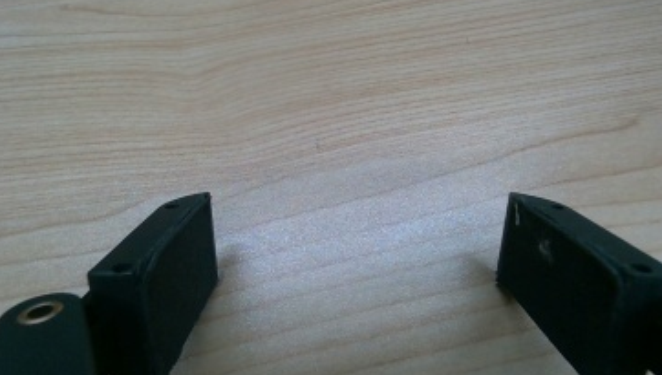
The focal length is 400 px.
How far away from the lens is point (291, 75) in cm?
14.1

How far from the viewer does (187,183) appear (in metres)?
0.118

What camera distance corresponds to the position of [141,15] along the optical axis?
0.154 meters

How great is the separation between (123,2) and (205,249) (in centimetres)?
12.8

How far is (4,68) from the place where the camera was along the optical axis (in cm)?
13.9

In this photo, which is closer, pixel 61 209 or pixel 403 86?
pixel 61 209

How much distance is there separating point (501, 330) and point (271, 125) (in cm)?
8.9

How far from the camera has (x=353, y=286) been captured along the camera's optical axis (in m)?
0.104

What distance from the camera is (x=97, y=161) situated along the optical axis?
0.121 meters

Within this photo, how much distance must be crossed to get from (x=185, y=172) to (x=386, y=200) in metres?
0.061

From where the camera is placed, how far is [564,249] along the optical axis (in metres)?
0.074

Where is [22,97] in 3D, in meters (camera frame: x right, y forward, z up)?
(-0.106, 0.132, 0.031)

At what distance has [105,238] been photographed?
0.355 ft

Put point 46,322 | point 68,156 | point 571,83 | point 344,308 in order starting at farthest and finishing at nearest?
1. point 571,83
2. point 68,156
3. point 344,308
4. point 46,322

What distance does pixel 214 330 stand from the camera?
97mm

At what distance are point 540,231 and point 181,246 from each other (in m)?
0.069

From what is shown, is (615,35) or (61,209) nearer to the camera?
(61,209)

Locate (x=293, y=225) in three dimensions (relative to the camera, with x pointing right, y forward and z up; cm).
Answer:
(-1.1, 11.2, -1.1)

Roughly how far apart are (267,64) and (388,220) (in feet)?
0.237

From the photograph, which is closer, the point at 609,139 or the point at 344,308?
the point at 344,308

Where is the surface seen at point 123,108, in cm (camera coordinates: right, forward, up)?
(-7.0, 13.1, 2.6)

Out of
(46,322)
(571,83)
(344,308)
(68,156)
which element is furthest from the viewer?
(571,83)

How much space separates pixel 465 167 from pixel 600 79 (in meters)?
0.067
